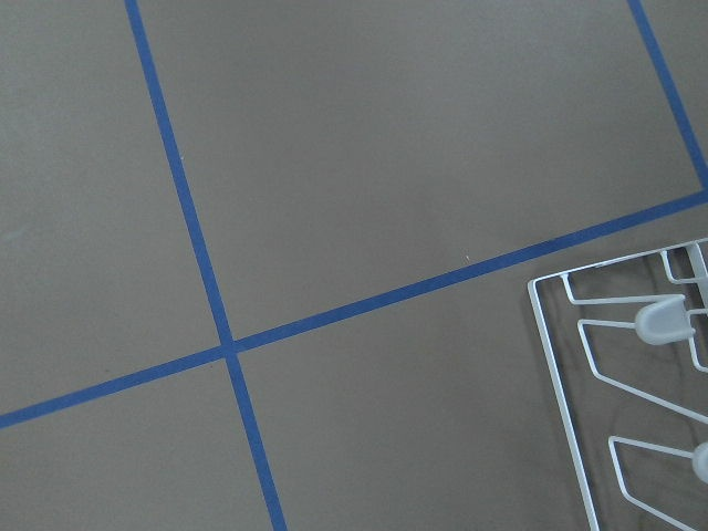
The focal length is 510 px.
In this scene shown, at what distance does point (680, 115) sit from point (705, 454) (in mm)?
297

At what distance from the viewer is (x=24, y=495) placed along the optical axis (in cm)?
41.3

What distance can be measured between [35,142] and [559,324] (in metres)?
0.46

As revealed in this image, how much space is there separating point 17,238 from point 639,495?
0.54 metres

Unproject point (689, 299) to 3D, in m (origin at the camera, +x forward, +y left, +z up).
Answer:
(0.401, -0.263, -0.025)

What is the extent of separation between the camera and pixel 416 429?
15.87 inches

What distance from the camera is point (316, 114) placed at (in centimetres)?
43.3

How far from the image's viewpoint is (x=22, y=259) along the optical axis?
1.417 feet

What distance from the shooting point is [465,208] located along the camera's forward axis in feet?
1.38

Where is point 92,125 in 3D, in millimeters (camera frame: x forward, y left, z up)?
(441, 225, 122)

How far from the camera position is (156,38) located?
0.45 meters

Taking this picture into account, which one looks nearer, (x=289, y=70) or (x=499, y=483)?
(x=499, y=483)

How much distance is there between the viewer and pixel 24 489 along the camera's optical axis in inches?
16.29

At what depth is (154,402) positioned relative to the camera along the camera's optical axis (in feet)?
1.36

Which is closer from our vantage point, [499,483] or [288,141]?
[499,483]

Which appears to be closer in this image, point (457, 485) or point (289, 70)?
point (457, 485)

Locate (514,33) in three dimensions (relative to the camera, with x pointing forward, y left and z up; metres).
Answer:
(0.432, -0.135, 0.197)

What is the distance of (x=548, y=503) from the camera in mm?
392

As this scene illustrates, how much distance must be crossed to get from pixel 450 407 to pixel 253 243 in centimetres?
20.6

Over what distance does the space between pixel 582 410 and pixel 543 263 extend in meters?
0.12

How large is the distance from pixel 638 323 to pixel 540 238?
178 mm
